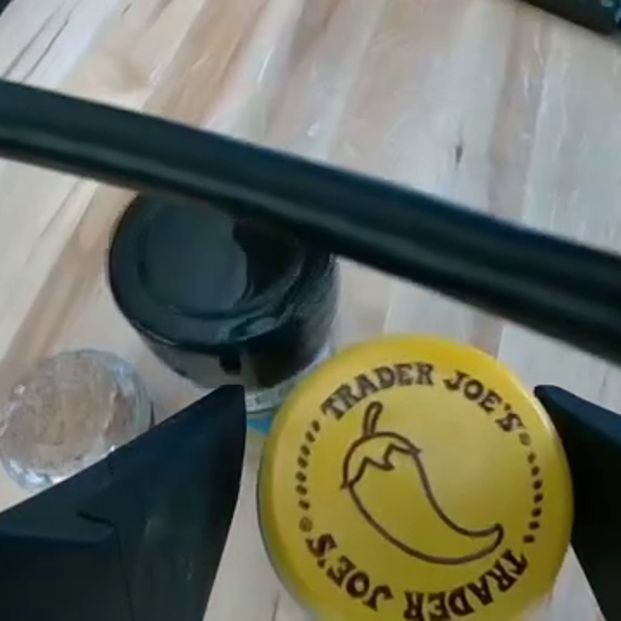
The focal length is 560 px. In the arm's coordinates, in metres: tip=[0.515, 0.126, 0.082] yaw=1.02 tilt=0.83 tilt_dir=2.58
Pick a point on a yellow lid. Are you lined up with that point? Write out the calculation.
Yellow lid: at (416, 480)
Going straight down, the gripper lands at: (393, 408)
Offset right in the image ~ 0.000 m
Offset up in the image ~ -0.017 m
Image right, in the arm's axes = (cos(yaw), sin(yaw)) = (cos(1.02), sin(1.02)) = (0.523, 0.852)
Image up, in the arm's axes = (-sin(yaw), cos(yaw)) = (-0.852, 0.523)
Move = offset right * image right + offset up * image up = 0.000 * (0.523, 0.852) + (-0.017) * (-0.852, 0.523) = (0.014, -0.009) m
New position = tip + move = (0.515, 0.126) + (0.014, -0.009) = (0.529, 0.117) m
Distance to move = sqrt(0.014**2 + (-0.009)**2) = 0.017 m
Lined up (within 0.02 m)? 0.017 < 0.02, so yes
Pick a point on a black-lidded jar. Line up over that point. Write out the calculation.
Black-lidded jar: at (223, 290)
Going straight down, the gripper lands at: (393, 408)
Offset right in the image ~ -0.032 m
Offset up in the image ~ 0.016 m
Image right, in the arm's axes = (cos(yaw), sin(yaw)) = (cos(1.02), sin(1.02)) = (0.523, 0.852)
Image up, in the arm's axes = (-sin(yaw), cos(yaw)) = (-0.852, 0.523)
Move = offset right * image right + offset up * image up = -0.032 * (0.523, 0.852) + 0.016 * (-0.852, 0.523) = (-0.030, -0.019) m
New position = tip + move = (0.515, 0.126) + (-0.030, -0.019) = (0.485, 0.107) m
Distance to move = sqrt((-0.030)**2 + (-0.019)**2) = 0.036 m
Lined up before moving (within 0.02 m)? 0.036 >= 0.02, so no
